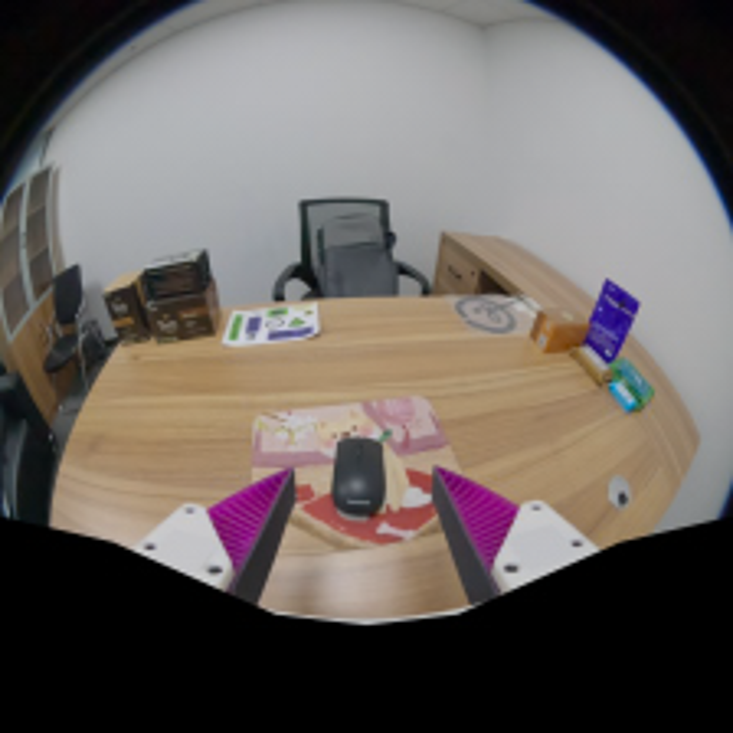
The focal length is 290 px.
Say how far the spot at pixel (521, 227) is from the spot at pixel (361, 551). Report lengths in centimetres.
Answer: The distance is about 170.6 centimeters.
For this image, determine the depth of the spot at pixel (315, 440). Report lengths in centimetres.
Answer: Looks like 36.2 centimeters.
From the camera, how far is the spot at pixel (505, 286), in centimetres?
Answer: That's 90.1 centimeters.
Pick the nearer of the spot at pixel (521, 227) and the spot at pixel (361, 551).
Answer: Going with the spot at pixel (361, 551).
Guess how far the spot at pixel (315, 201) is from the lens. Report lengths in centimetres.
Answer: Around 113.8 centimeters.
